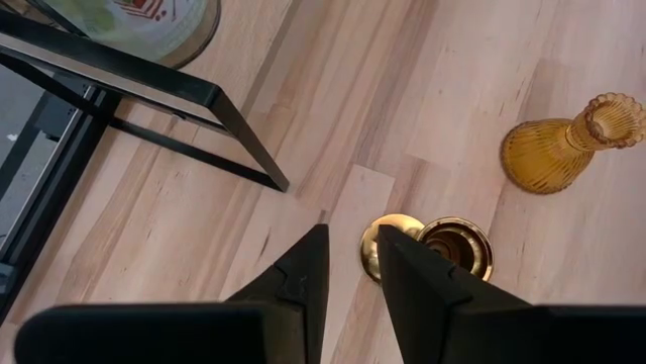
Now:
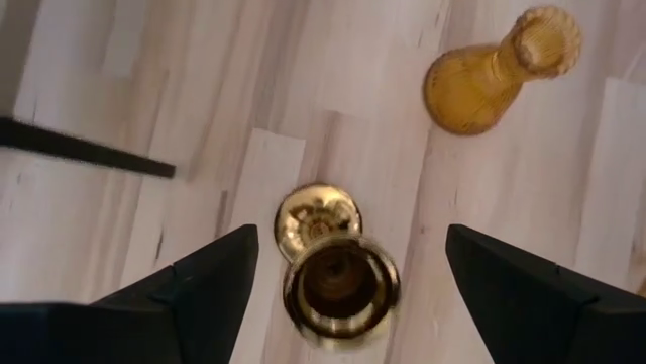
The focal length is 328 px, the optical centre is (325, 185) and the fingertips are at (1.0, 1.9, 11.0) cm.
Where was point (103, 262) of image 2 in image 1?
[219, 252]
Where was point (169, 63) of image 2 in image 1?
[298, 107]
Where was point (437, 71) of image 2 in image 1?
[514, 136]
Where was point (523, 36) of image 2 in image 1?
[595, 114]
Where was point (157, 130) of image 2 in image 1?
[280, 155]
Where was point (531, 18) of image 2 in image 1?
[602, 101]
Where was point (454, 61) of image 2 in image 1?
[530, 129]
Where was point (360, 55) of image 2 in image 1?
[449, 117]
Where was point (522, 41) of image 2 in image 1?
[594, 118]
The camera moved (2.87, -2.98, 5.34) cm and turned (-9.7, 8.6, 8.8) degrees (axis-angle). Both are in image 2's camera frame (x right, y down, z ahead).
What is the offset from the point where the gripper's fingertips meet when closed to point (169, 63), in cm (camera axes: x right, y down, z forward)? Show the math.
Same point in image 1: (298, 107)
Lens distortion: small
With the camera's turn undone = (298, 107) rotated by (9.7, -8.6, -8.8) degrees = (227, 52)
Shift in x = 227 - 169 = 58 px
Pixels from centre = 227 - 325 = -98 px
Depth = (focal length * move right - pixels from centre * move ahead) / shift = (328 * 2.87 - (-98) * 5.34) / 58 = (941.36 - (-523.32)) / 58 = 1464.68 / 58 = 25.3 cm
Right of the camera: about -12.2 cm
Down from the camera: about -9.5 cm
From the fingertips = (right, down, depth) - fingertips = (-12.2, -9.5, 25.3) - (1.0, 1.9, 11.0) = (-13.2, -11.4, 14.3) cm
Would closing now pinch that exact spot? no
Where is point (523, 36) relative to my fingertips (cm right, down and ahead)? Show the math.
Same point in image 1: (595, 114)
Lens distortion: small
With the camera's turn undone = (595, 114) rotated by (9.7, -8.6, -8.8) degrees = (517, 28)
Shift in y = 28 - 36 = -8 px, too small to triangulate
Depth by eye: about 17.3 cm
Right of the camera: about 10.6 cm
Down from the camera: about -7.9 cm
From the fingertips = (right, down, depth) - fingertips = (10.6, -7.9, 17.3) - (1.0, 1.9, 11.0) = (9.6, -9.8, 6.3) cm
Would closing now pinch that exact spot? no
